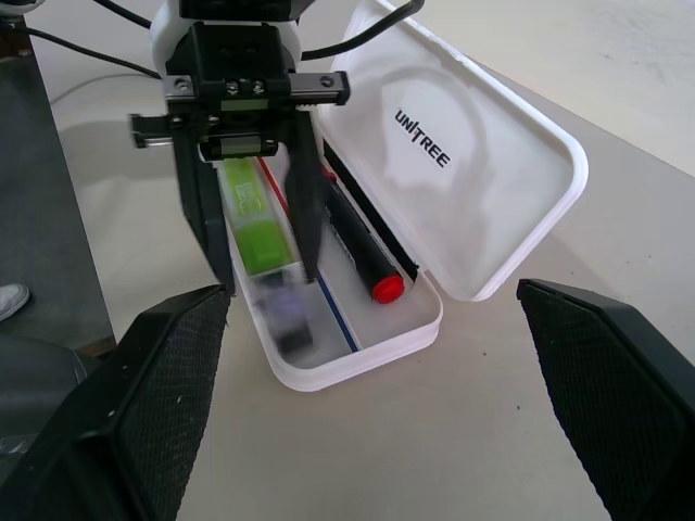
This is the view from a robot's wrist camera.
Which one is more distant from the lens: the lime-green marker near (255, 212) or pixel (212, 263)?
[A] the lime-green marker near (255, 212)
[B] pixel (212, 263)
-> A
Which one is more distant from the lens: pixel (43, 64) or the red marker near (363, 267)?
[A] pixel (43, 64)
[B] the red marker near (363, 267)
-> A
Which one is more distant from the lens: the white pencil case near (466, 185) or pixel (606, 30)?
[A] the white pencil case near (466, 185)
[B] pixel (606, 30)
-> B
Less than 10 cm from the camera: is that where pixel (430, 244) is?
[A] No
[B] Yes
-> A
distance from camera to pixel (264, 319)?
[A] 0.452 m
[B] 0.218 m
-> B
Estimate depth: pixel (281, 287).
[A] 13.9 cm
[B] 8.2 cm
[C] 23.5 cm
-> C
